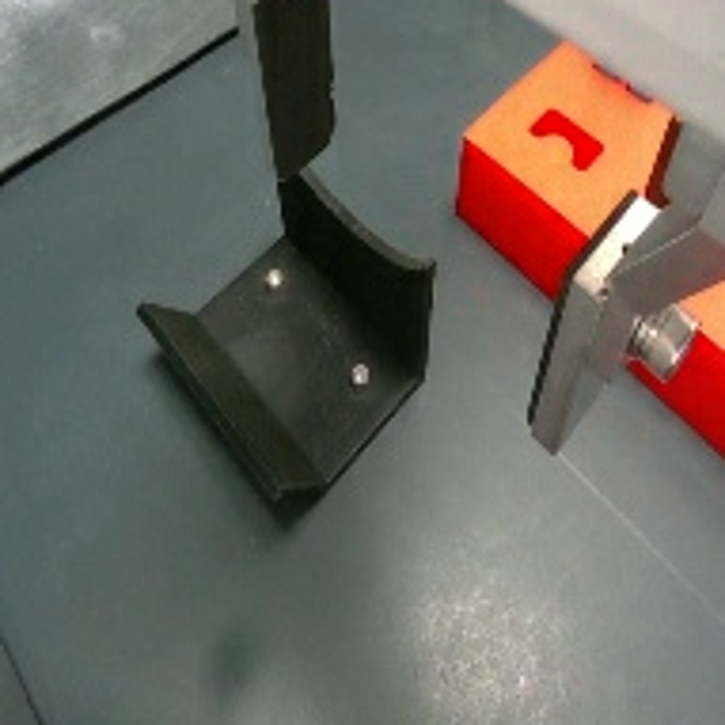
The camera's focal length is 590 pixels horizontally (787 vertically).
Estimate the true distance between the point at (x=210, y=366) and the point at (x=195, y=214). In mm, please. 119mm
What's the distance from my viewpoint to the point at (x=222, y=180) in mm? 420mm
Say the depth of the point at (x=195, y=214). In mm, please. 406mm
